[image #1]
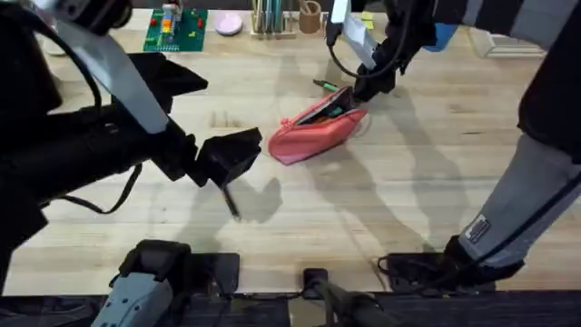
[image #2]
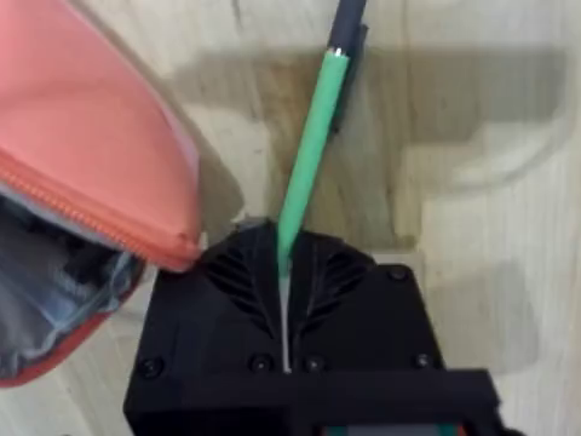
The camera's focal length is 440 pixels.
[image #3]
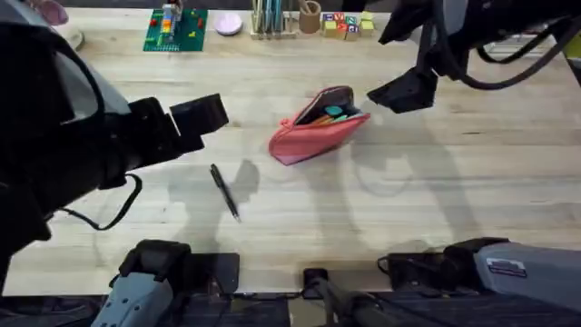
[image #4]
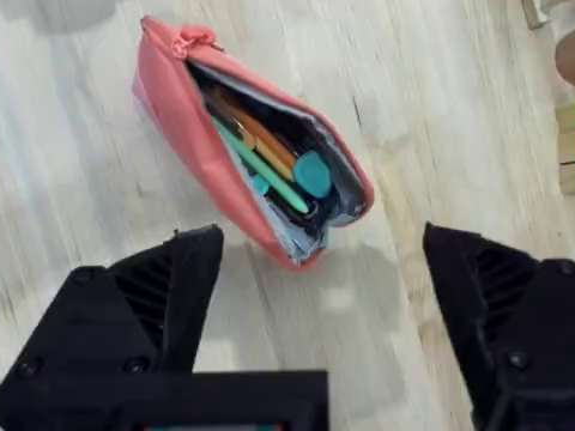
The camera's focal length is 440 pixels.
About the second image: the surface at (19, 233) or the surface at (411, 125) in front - The surface at (19, 233).
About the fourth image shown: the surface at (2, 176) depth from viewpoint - 15.2 inches.
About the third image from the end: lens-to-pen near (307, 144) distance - 7.5 inches.
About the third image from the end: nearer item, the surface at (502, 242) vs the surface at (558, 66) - The surface at (558, 66).
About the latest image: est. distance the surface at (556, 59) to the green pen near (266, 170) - 12.9 inches.
